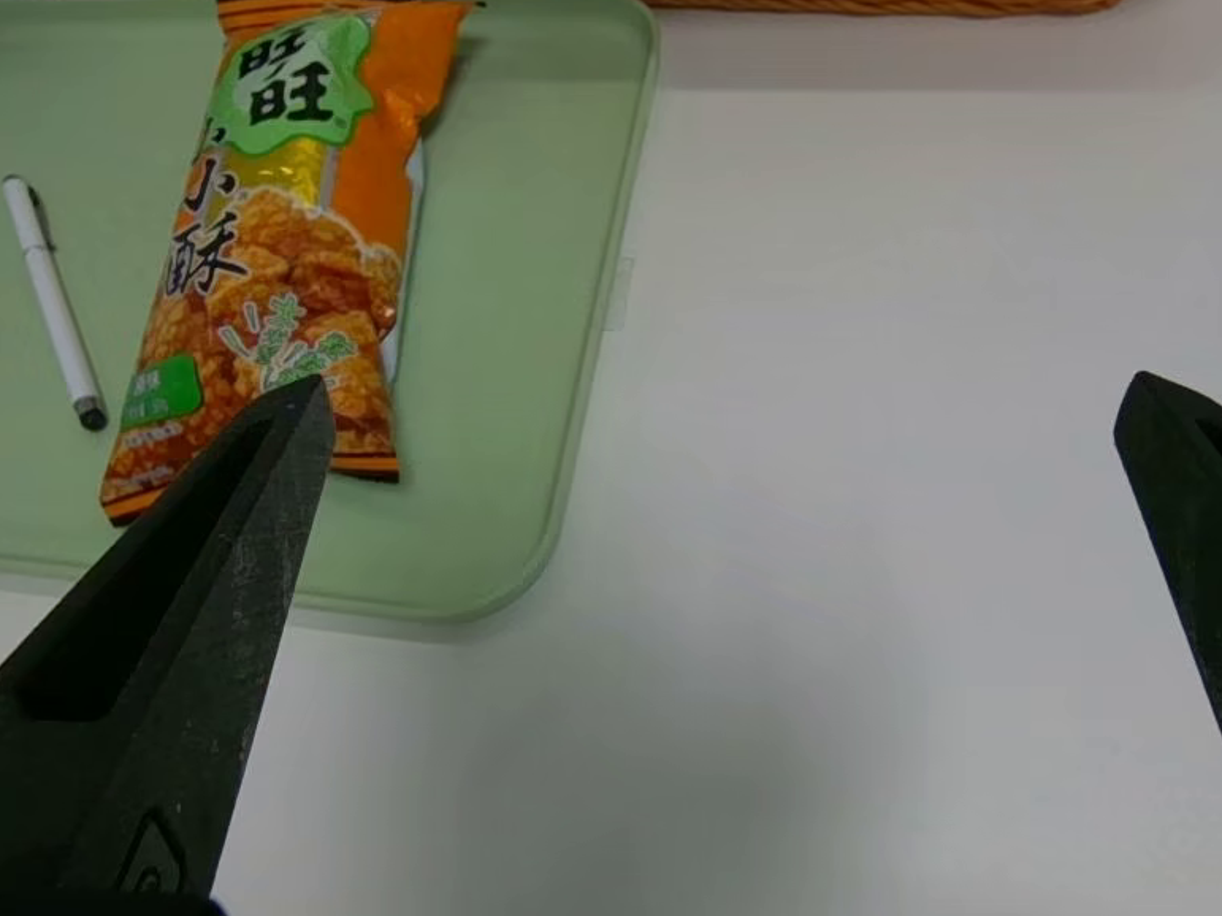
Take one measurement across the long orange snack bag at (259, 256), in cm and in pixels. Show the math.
True size ≈ 7.1 cm
Edge pixels: (169, 243), (403, 279)
Apparent size = √((403 − 169)² + (279 − 243)²) = 237 px
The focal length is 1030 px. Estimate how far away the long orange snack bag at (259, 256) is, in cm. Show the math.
Depth = focal length × true size ÷ apparent size = 1030 × 7.1 ÷ 237 = 30.9 cm
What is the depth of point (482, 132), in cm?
39.3
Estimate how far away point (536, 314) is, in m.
0.347
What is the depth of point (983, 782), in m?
0.259
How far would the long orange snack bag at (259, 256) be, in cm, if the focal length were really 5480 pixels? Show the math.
Depth = focal length × true size ÷ apparent size = 5480 × 7.1 ÷ 237 = 164.2 cm
